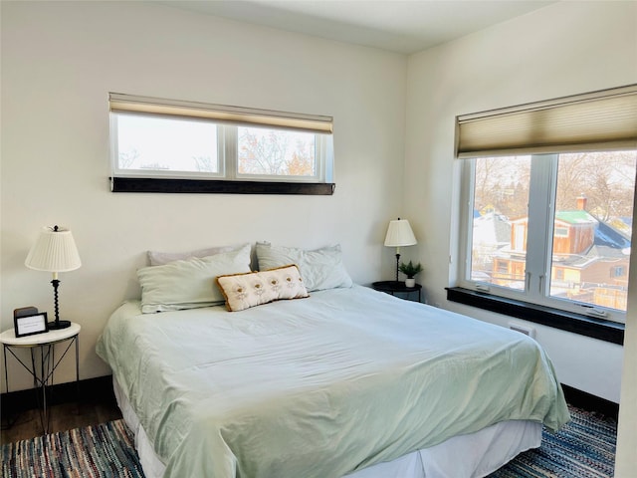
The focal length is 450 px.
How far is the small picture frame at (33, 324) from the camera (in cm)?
260.4
